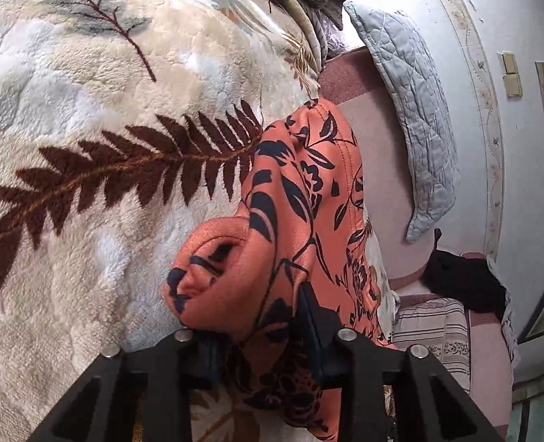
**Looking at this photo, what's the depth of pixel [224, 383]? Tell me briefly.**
Approximately 4.5 inches.

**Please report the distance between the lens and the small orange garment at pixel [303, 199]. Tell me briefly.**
Around 4.6 inches.

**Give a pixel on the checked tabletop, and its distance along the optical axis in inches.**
I can't spot any checked tabletop.

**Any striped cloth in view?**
yes

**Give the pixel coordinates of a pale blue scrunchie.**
This image doesn't seem to have a pale blue scrunchie in it.

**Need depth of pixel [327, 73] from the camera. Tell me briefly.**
Depth: 19.3 inches.

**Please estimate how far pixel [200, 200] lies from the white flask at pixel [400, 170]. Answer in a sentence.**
I can't find the white flask in this picture.

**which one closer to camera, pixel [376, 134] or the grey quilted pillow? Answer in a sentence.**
The grey quilted pillow is closest.

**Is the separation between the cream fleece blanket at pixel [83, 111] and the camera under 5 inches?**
yes

